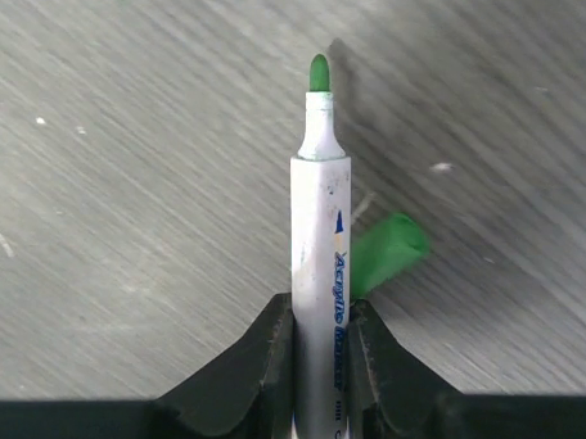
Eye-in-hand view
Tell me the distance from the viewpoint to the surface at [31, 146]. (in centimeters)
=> Roughly 15.5 centimeters.
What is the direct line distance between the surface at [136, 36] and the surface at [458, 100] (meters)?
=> Roughly 0.073 meters.
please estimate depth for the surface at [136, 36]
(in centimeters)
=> Roughly 12.9 centimeters.
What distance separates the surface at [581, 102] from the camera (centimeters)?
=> Roughly 10.6 centimeters.
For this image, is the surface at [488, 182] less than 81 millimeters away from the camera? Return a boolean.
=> False
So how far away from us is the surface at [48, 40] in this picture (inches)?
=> Roughly 5.4 inches.
